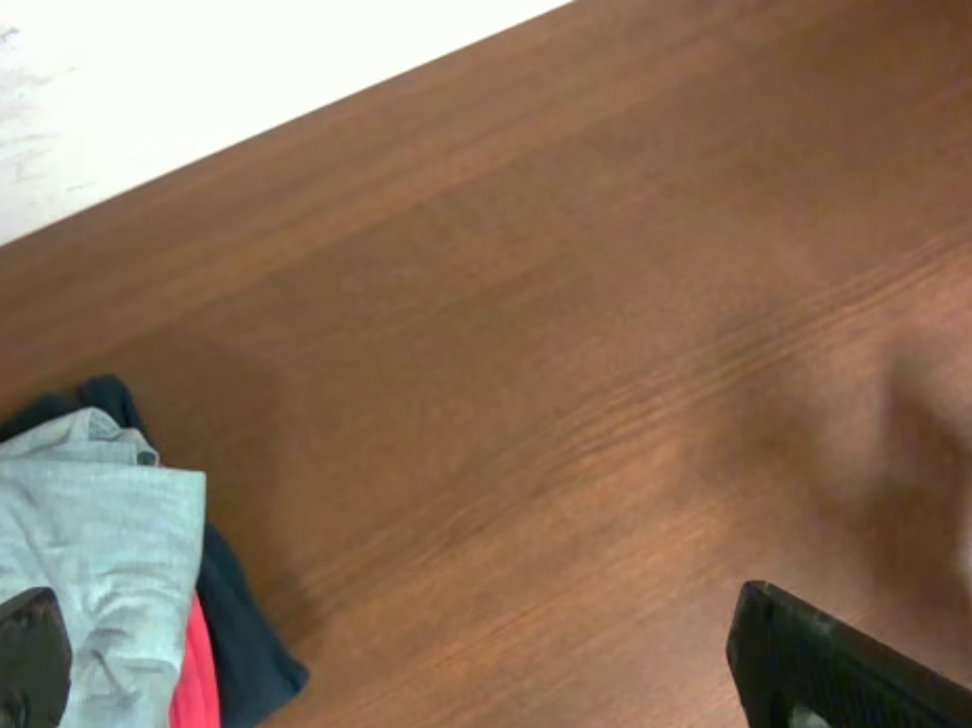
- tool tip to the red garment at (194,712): 34.2 cm.
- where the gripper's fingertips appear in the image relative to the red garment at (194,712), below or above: Above.
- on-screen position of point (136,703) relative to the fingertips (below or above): Below.
